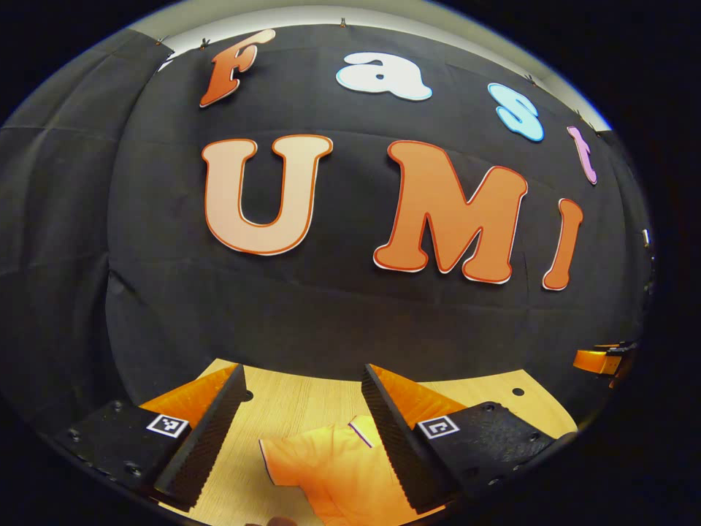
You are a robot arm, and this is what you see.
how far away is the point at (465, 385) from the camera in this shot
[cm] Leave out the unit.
57.8

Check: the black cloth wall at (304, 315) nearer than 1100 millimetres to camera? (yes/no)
yes

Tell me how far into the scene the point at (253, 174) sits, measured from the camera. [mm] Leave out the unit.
454

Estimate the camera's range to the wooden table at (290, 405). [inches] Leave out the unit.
17.7

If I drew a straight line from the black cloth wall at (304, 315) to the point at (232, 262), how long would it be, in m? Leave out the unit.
0.221

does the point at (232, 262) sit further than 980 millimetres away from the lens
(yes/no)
no

